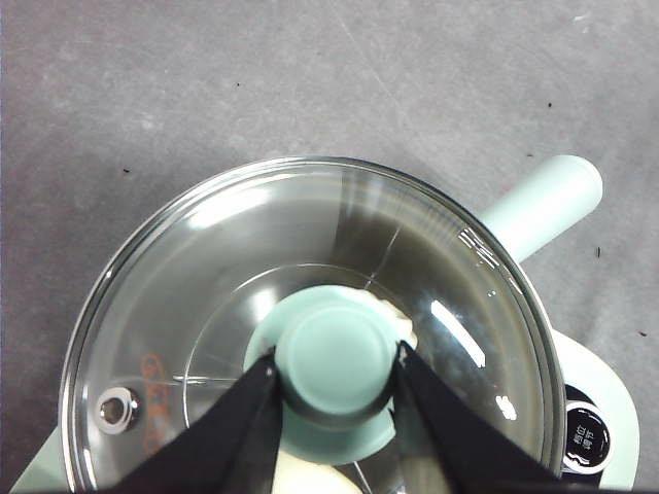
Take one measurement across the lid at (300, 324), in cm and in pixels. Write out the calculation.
Physical size: about 15.1 cm
Edges: (78, 321), (548, 328)
Size in the image = sqrt((548 - 78)^2 + (328 - 321)^2) = 470 px
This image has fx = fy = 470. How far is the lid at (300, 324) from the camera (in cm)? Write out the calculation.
Distance from the camera = focal length * physical size / size in the image = 470 * 15.1 / 470 = 15.1 cm
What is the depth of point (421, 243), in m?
0.177
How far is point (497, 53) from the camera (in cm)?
39.2
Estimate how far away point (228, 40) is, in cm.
36.7
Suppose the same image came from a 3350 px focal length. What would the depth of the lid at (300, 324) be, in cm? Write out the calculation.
Distance from the camera = focal length * physical size / size in the image = 3350 * 15.1 / 470 = 107.6 cm
